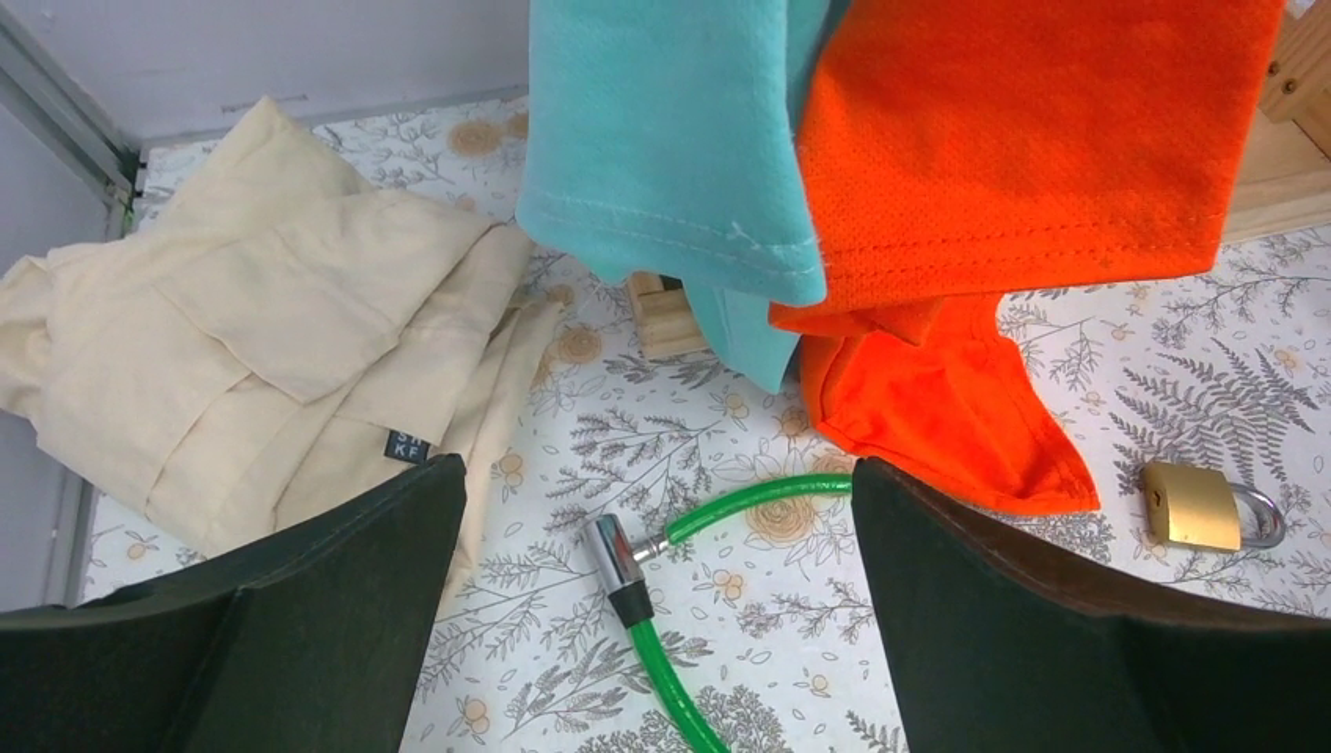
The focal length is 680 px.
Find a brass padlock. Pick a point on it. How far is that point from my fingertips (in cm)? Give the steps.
Where the fingertips would meet: pixel (659, 469), depth: about 14.9 cm
Brass padlock: pixel (1195, 498), depth: about 37.6 cm
Forward = object depth - fingertip depth = 37.6 - 14.9 = 22.7 cm
Right of the fingertips: about 29.9 cm
Down from the fingertips: about 4.6 cm
Distance = sqrt(forward^2 + right^2 + down^2) = sqrt(22.7^2 + 29.9^2 + 4.6^2) = 37.8 cm
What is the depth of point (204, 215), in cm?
37.6
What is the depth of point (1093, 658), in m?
0.07
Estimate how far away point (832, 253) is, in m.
0.16
